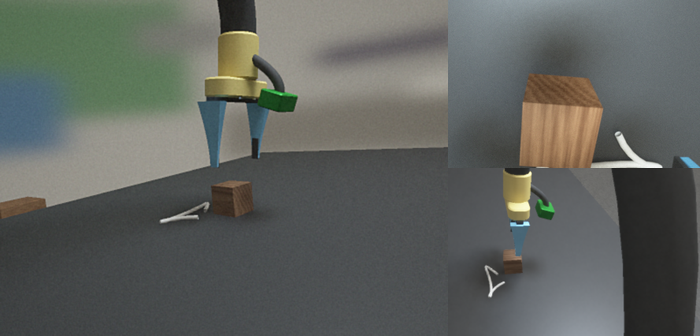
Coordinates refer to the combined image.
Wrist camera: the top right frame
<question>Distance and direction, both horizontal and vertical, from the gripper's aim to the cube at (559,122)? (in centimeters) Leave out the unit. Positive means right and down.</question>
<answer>(0.4, -0.4)</answer>
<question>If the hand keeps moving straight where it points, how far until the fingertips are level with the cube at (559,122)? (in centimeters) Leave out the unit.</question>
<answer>3.2</answer>
